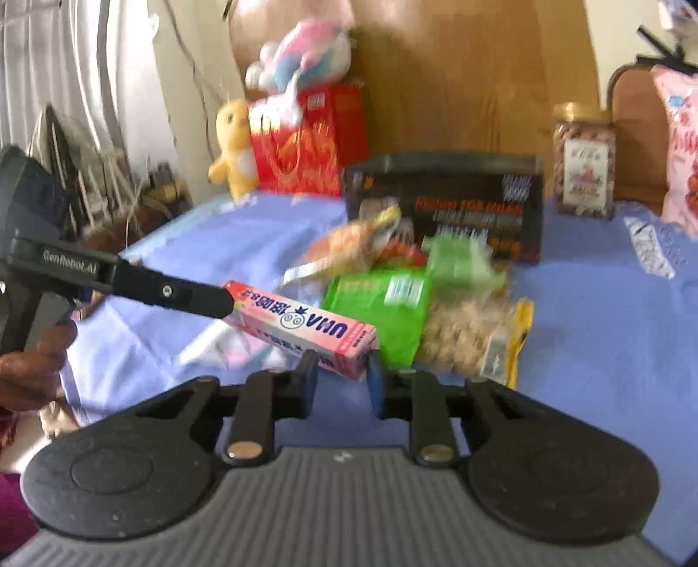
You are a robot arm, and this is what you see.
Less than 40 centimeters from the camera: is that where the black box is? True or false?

True.

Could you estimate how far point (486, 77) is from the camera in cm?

Roughly 40.5 centimeters.

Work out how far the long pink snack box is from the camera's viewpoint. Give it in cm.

Roughly 15.4 centimeters.

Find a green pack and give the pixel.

(380, 310)

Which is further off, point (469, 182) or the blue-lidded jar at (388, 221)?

I can't find the blue-lidded jar in this picture.

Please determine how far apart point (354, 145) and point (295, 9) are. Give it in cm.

Roughly 35.1 centimeters.

